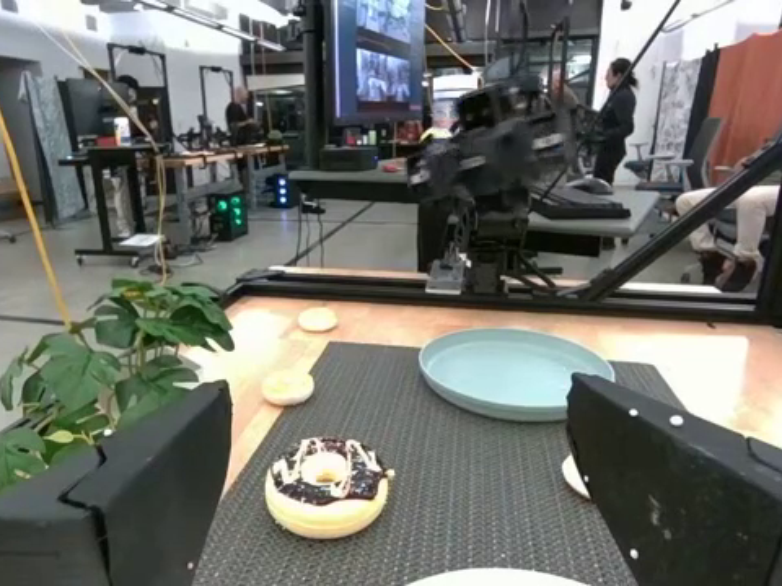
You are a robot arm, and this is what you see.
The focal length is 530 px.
The distance separating the potted green plant from the fingertips is 30 cm.
The distance separating the donut seen at column 329, row 477 from the fingertips is 27 cm.
